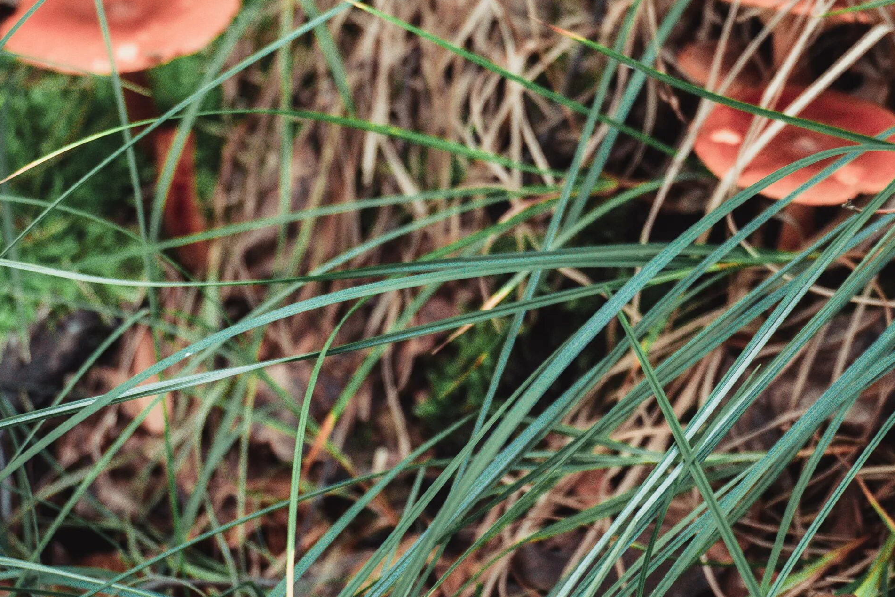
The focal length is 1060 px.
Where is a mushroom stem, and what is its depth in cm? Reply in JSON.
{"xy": [177, 185], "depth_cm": 29.3}
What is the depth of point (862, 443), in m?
0.231
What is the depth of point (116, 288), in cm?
28.6
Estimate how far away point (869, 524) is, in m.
0.231
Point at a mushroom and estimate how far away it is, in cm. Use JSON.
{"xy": [135, 46], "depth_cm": 27.0}
